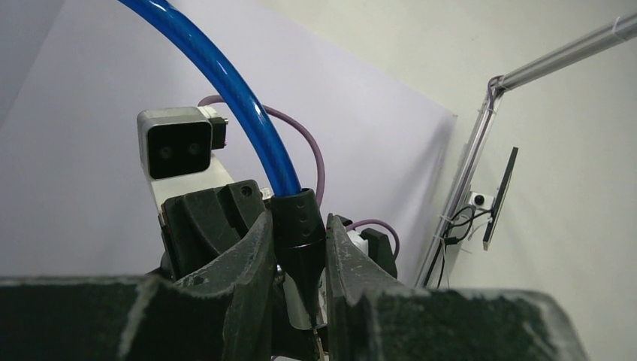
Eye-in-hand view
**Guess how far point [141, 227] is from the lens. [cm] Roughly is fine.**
roughly 73 cm

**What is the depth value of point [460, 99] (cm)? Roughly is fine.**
roughly 80 cm

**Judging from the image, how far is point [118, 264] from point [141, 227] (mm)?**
roughly 95 mm

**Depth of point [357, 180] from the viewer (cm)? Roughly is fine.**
roughly 77 cm

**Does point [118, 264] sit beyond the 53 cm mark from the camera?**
yes

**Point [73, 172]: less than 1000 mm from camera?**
yes

